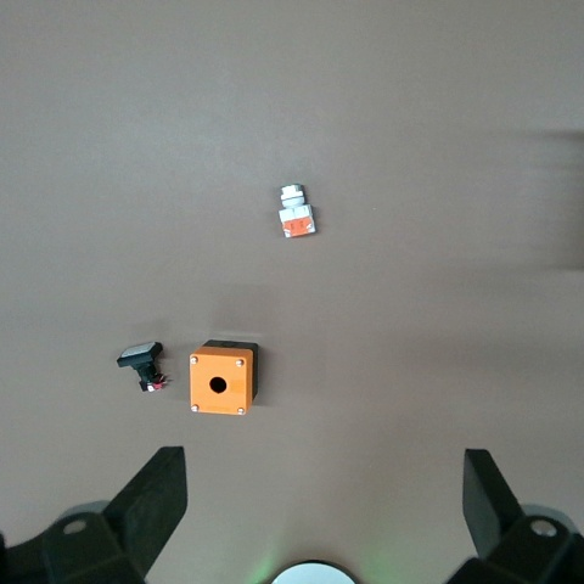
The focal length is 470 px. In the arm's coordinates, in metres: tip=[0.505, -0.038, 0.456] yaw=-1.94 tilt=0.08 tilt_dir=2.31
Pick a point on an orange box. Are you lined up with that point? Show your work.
Orange box: at (224, 365)
Where the gripper would land: (358, 289)
Gap right in the image ~ -0.167 m
Gap up in the image ~ -0.085 m
Image right, in the arm's axes = (cos(yaw), sin(yaw)) = (cos(-1.94), sin(-1.94)) = (-0.361, -0.933)
Image up, in the arm's axes = (-sin(yaw), cos(yaw)) = (0.933, -0.361)
Move = gap right * image right + gap up * image up = -0.167 * (-0.361, -0.933) + (-0.085) * (0.933, -0.361) = (-0.019, 0.186) m
Target = tip + move = (0.505, -0.038) + (-0.019, 0.186) = (0.486, 0.148) m
Length of the move = sqrt((-0.019)**2 + 0.186**2) = 0.187 m
Lined up (within 0.02 m)? 0.187 >= 0.02, so no
